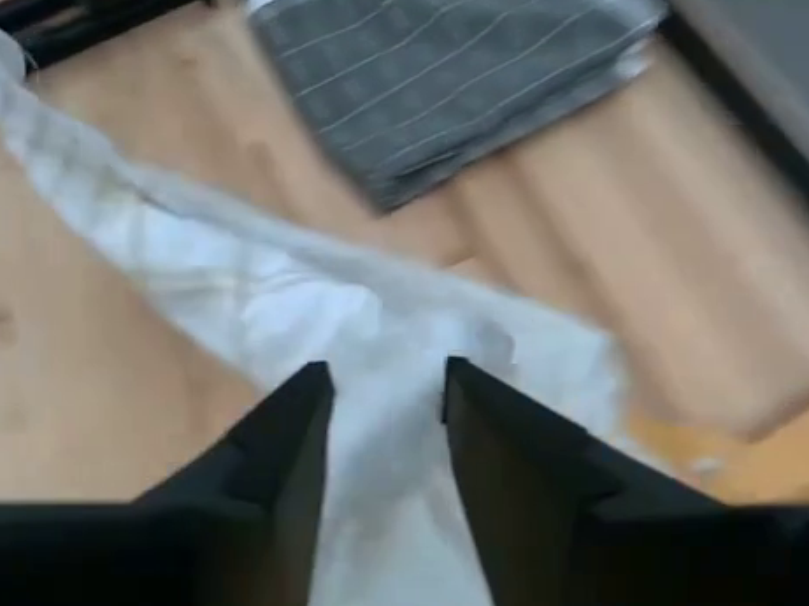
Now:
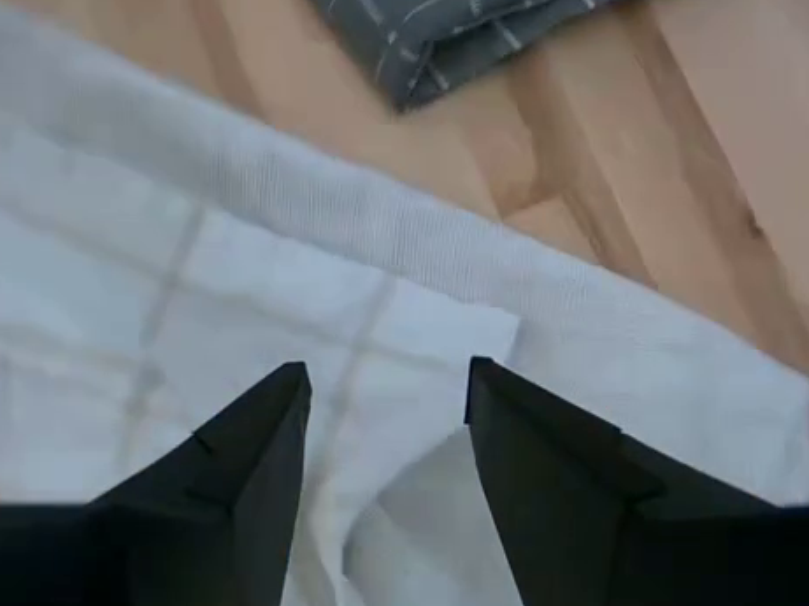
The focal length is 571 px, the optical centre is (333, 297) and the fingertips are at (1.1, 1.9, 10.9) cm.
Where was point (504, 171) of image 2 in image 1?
[442, 244]
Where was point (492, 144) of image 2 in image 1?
[433, 229]
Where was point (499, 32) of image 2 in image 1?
[432, 170]
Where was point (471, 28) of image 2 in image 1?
[415, 169]
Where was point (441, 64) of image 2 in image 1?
[401, 188]
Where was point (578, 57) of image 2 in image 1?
[477, 180]
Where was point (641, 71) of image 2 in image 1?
[512, 186]
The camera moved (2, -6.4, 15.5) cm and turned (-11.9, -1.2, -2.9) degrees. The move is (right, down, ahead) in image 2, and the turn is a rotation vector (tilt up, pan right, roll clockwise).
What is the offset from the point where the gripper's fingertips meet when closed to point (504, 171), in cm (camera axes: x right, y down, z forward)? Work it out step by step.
Match in image 1: (442, 244)
Lens distortion: small
Corrected for the turn = (442, 244) rotated by (11.9, 1.2, 2.9) degrees = (465, 126)
Shift in y = 126 - 171 = -45 px
Pixels from centre = 126 - 297 = -171 px
Depth = (focal length * move down - pixels from centre * move ahead) / shift = (571 * (-6.4) - (-171) * 15.5) / (-45) = (-3654.4 - (-2650.5)) / (-45) = -1003.9 / (-45) = 22.3 cm
Right of the camera = (x - centre x) * depth / focal length = (504 - 333) * 22.3 / 571 = 6.7 cm
Down from the camera = (y - centre y) * depth / focal length = (171 - 297) * 22.3 / 571 = -4.9 cm
From the fingertips = (right, down, depth) - fingertips = (6.7, -4.9, 22.3) - (1.1, 1.9, 10.9) = (5.6, -6.8, 11.4) cm
Between the fingers? no
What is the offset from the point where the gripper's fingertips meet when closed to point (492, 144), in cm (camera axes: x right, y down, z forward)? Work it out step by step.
Match in image 1: (433, 229)
Lens distortion: small
Corrected for the turn = (433, 229) rotated by (11.9, 1.2, 2.9) degrees = (457, 109)
Shift in x = 457 - 492 = -35 px
Pixels from centre = 457 - 333 = 124 px
Depth = (focal length * move right - pixels from centre * move ahead) / shift = (571 * 2 - 124 * 15.5) / (-35) = (1142 - 1922) / (-35) = -780 / (-35) = 22.3 cm
Right of the camera = (x - centre x) * depth / focal length = (492 - 333) * 22.3 / 571 = 6.2 cm
Down from the camera = (y - centre y) * depth / focal length = (144 - 297) * 22.3 / 571 = -6.0 cm
From the fingertips = (right, down, depth) - fingertips = (6.2, -6.0, 22.3) - (1.1, 1.9, 10.9) = (5.1, -7.9, 11.4) cm
Between the fingers? no
